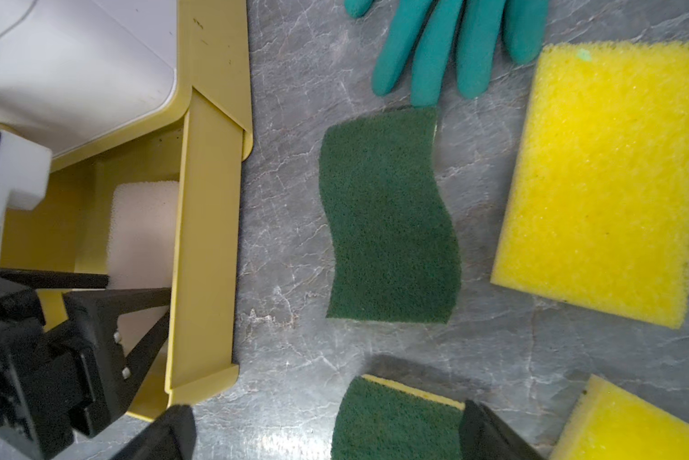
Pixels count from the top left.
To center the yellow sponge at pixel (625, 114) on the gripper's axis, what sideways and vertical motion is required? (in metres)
right by 0.14 and up by 0.08
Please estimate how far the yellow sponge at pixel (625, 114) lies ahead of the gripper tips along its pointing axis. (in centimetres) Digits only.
9
